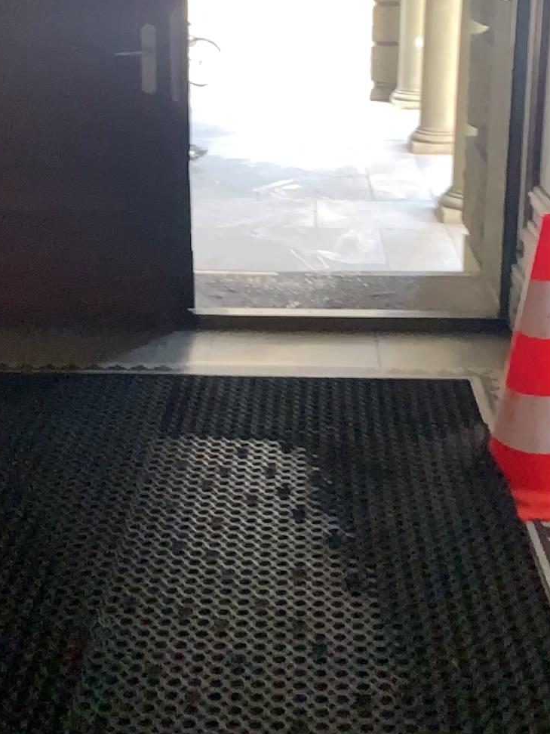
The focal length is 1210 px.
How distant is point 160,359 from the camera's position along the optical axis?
417cm

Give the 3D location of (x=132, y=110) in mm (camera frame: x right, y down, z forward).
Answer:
(-509, -910, 4228)

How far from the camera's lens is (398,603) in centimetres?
274

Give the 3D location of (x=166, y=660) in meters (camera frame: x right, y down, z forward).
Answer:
(-0.22, 0.59, 2.54)

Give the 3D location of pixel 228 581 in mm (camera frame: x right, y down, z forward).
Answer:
(-107, 486, 2831)

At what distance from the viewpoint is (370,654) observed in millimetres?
2564

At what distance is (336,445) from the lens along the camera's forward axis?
354 centimetres

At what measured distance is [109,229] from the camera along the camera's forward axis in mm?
4376

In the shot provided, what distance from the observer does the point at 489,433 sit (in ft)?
11.1

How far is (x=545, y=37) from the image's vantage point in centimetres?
374

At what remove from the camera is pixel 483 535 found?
9.90 ft

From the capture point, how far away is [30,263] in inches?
174
